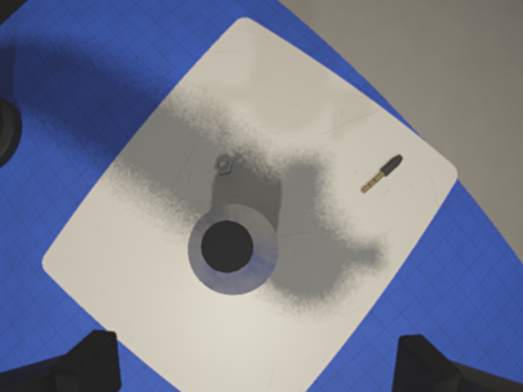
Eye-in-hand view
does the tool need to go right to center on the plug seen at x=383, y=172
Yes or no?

Yes.

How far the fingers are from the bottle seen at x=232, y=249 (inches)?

My estimate: 4.7 in.

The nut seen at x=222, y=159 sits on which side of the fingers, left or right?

I'd say left.

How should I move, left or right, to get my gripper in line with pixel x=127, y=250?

I'd say left.

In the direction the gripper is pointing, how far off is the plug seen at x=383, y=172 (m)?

Still 0.277 m.

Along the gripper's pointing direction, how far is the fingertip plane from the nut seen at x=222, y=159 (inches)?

Roughly 11.1 in.

